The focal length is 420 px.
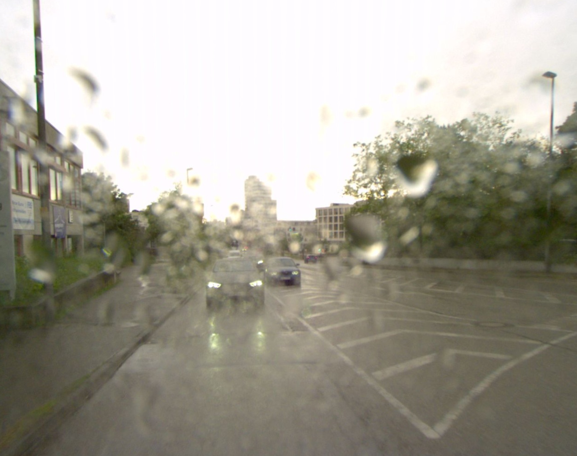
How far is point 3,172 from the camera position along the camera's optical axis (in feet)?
28.5

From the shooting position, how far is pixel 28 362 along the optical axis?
6.07 meters

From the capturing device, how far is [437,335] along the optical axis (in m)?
8.14

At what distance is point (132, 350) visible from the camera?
7095 millimetres

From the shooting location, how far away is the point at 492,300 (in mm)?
13239

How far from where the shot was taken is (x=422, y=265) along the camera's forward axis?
39.3m

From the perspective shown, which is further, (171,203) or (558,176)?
(171,203)

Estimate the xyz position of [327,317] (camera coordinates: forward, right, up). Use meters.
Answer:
(10.79, 0.94, -2.32)

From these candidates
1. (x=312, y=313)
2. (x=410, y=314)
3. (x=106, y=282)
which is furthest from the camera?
(x=106, y=282)

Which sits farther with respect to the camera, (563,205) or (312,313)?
(563,205)

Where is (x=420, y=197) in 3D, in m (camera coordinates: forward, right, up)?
(38.59, 11.47, 2.52)

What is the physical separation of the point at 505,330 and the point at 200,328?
21.3 ft

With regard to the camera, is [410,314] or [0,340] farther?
[410,314]

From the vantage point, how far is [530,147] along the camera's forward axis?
27.9 m

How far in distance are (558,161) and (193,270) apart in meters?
23.2

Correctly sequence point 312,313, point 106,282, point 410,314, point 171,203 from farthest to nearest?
1. point 171,203
2. point 106,282
3. point 312,313
4. point 410,314

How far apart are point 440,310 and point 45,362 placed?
9403 millimetres

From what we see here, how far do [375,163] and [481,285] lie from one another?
35.6 metres

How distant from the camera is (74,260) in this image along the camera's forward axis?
17394 millimetres

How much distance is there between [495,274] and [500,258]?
5.88 metres

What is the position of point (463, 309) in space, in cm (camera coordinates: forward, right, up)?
(1148, 459, -220)

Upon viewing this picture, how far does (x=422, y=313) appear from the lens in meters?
10.9

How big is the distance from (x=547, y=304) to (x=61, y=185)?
68.1 ft
